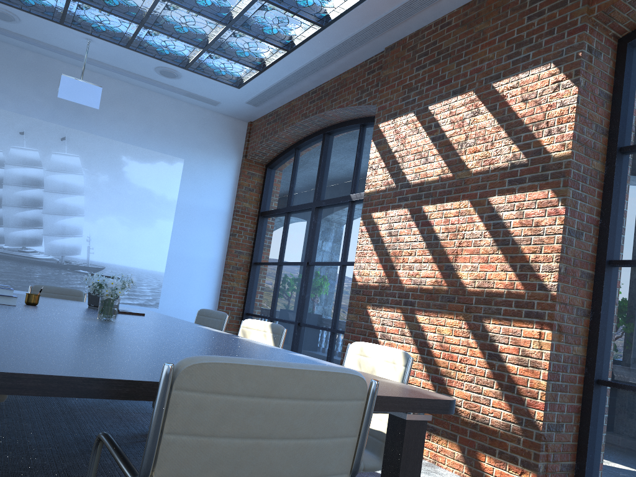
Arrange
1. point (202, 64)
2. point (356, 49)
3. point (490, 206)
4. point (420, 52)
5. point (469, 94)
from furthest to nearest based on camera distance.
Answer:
point (202, 64), point (356, 49), point (420, 52), point (469, 94), point (490, 206)

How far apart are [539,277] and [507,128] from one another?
1.25 metres

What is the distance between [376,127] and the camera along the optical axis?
5.88 m

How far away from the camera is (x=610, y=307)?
385 cm

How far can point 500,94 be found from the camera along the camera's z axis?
4.43 meters

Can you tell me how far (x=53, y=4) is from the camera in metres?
6.17

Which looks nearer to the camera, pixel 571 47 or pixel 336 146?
pixel 571 47

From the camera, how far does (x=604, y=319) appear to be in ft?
12.6

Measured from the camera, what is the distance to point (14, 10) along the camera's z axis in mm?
6426

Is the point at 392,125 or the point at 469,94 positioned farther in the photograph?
the point at 392,125

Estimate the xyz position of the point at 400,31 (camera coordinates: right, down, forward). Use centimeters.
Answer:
(85, -234, 562)

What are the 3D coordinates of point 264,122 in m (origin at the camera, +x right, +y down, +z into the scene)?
(-0.83, -2.16, 8.63)

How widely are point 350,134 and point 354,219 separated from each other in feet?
4.03

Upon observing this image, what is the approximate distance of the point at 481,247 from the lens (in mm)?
4320

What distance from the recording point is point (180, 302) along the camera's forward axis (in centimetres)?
858

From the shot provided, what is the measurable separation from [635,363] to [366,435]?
2.99 metres

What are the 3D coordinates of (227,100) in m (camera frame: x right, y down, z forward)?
(-1.36, -2.41, 8.29)

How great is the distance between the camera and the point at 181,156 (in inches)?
339

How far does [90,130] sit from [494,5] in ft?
19.0

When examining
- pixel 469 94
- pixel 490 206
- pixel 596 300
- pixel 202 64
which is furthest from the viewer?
pixel 202 64

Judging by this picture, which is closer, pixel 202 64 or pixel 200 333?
pixel 200 333

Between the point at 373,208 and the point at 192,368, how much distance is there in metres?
4.65

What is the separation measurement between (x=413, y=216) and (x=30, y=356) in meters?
4.00
